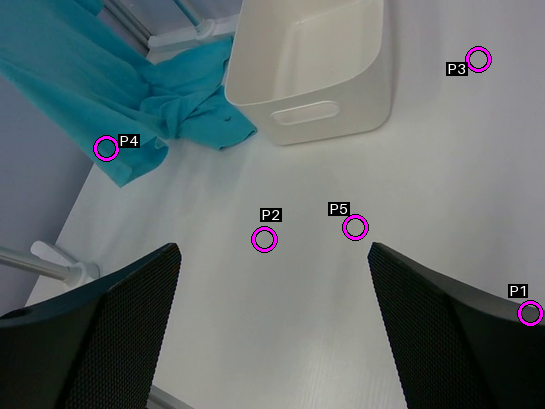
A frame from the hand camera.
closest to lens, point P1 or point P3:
point P1
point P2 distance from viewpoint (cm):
45.5
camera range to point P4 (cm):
39.7
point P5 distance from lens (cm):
40.2
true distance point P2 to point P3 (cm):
35.6
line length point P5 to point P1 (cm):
33.2
